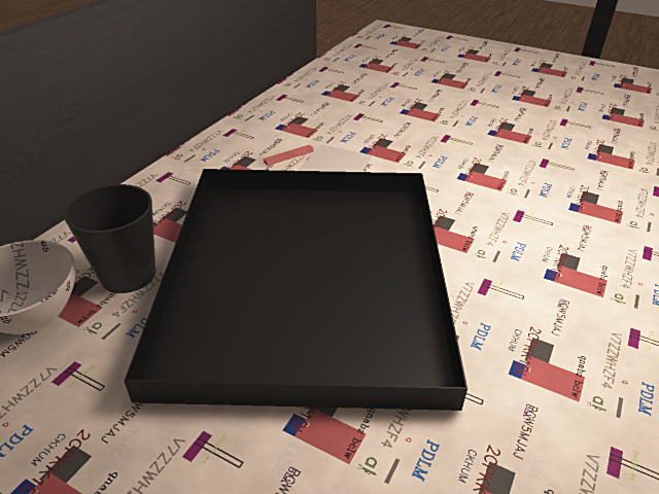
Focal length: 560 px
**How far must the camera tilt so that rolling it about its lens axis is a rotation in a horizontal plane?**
51°

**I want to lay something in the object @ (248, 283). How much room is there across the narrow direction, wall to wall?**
29.9 cm

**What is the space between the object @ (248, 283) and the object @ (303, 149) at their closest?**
6.4 cm

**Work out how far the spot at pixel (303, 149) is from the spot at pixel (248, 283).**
30.3 cm

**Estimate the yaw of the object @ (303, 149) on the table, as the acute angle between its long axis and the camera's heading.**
56°

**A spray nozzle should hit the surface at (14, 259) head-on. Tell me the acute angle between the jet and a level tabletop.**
22°

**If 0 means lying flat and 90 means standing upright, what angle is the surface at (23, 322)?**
67°

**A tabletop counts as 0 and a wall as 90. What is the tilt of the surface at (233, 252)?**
0°

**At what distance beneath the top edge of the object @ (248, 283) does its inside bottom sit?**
3.1 cm

